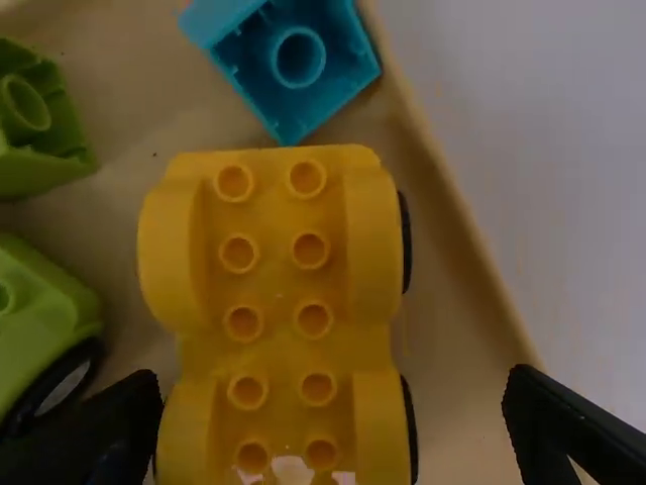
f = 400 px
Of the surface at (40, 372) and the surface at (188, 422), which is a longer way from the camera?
the surface at (40, 372)
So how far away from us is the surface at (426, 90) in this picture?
11.7 cm
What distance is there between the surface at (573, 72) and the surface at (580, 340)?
8.1 cm
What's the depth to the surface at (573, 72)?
11.6 cm
